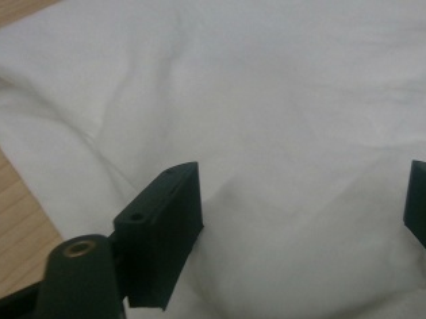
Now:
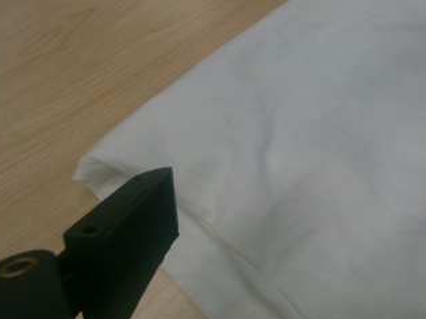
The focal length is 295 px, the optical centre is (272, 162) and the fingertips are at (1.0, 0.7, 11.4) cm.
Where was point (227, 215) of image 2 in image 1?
[113, 126]
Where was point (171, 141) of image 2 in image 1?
[61, 44]
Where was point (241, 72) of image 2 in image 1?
out of view
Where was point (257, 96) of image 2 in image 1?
[175, 9]
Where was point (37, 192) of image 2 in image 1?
out of view
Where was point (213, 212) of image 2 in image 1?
[98, 125]
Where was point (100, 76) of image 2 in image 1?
out of view
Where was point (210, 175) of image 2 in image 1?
[103, 85]
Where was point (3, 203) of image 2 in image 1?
out of view
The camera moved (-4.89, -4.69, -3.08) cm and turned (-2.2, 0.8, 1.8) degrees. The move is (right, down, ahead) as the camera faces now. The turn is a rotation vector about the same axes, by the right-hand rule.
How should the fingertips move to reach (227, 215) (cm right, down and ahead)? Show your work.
Same point in image 1: (113, 126)
Lens distortion: small
Without the rotation = (113, 126) rotated by (2.2, -0.8, -1.8) degrees = (106, 119)
Parallax in x = 106 - 227 = -121 px
Pixels from centre = 106 - 272 = -166 px
Depth = (focal length * move right - pixels from centre * move ahead) / parallax = (295 * (-4.89) - (-166) * (-3.08)) / (-121) = (-1442.55 - 511.28) / (-121) = -1953.83 / (-121) = 16.1 cm
Right of the camera = (x - centre x) * depth / focal length = (227 - 272) * 16.1 / 295 = -2.5 cm
Down from the camera = (y - centre y) * depth / focal length = (215 - 162) * 16.1 / 295 = 2.9 cm
From the fingertips = (right, down, depth) - fingertips = (-2.5, 2.9, 16.1) - (1.0, 0.7, 11.4) = (-3.5, 2.2, 4.7) cm
If I closed now, would that point be between the fingertips? no
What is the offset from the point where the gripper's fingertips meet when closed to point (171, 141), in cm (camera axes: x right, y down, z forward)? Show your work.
Same point in image 1: (61, 44)
Lens distortion: small
Without the rotation = (61, 44) rotated by (2.2, -0.8, -1.8) degrees = (47, 36)
Parallax in x = 47 - 171 = -124 px
Pixels from centre = 47 - 272 = -225 px
Depth = (focal length * move right - pixels from centre * move ahead) / parallax = (295 * (-4.89) - (-225) * (-3.08)) / (-124) = (-1442.55 - 693) / (-124) = -2135.55 / (-124) = 17.2 cm
Right of the camera = (x - centre x) * depth / focal length = (171 - 272) * 17.2 / 295 = -5.9 cm
Down from the camera = (y - centre y) * depth / focal length = (141 - 162) * 17.2 / 295 = -1.2 cm
From the fingertips = (right, down, depth) - fingertips = (-5.9, -1.2, 17.2) - (1.0, 0.7, 11.4) = (-6.9, -1.9, 5.8) cm
If I closed now, would that point be between the fingertips? no
